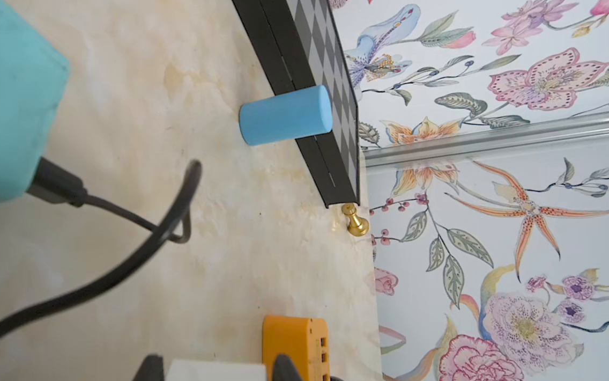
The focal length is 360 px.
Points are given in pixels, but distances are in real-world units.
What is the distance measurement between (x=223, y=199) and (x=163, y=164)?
0.189 ft

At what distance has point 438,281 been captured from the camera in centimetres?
79.4

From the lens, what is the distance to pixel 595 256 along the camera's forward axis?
0.747 m

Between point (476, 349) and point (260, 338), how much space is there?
618mm

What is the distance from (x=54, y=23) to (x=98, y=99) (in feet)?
0.094

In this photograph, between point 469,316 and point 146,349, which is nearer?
point 146,349

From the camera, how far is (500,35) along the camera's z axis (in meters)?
0.588

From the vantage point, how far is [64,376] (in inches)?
4.01

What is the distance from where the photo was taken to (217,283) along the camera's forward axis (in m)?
0.196

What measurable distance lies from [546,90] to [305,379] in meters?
0.683

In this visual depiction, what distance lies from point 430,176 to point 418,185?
0.029m

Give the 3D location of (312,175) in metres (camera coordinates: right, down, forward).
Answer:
(0.004, -0.016, 0.406)

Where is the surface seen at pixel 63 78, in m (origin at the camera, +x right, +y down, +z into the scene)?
(-0.062, -0.027, 0.081)

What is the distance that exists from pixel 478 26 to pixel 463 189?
0.354 meters

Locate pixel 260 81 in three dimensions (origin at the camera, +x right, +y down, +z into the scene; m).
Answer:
(-0.038, -0.084, 0.295)

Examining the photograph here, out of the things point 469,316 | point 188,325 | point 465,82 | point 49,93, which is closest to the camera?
point 49,93

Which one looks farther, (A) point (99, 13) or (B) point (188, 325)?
(B) point (188, 325)

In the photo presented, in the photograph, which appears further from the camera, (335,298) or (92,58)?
(335,298)

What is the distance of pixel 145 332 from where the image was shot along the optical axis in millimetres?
139

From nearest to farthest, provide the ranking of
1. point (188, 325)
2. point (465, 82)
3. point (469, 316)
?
point (188, 325)
point (465, 82)
point (469, 316)

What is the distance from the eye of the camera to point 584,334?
71.5 cm

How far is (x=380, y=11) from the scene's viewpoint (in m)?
0.522

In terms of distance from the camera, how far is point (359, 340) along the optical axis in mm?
541
